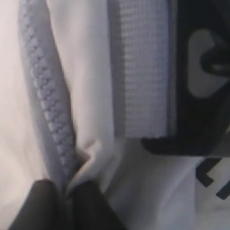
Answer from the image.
**Question:** Find the distance between the closed grey zipper at x=48, y=99 and the camera. (Unit: centimetres) No need to be exact. Return JSON.
**Answer:** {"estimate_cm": 12}

**Question:** Based on this photo, what's the distance between the spot at x=140, y=54 and the closed grey zipper at x=48, y=99 (centimetres)? No need to be exact. Return JSON.
**Answer:** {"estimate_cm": 3}

**Question:** What's the distance from my viewpoint to the spot at x=86, y=106 (centimetres)? No need to be exact. Return JSON.
**Answer:** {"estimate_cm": 12}

**Question:** How much distance separates the camera from the spot at x=150, y=104 (centimetres)? No need to be exact. Return JSON.
**Answer:** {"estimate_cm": 12}

**Question:** What distance separates the spot at x=150, y=104 from the spot at x=94, y=65 (centimetres)? No need to be exact. Return JSON.
**Answer:** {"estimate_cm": 2}

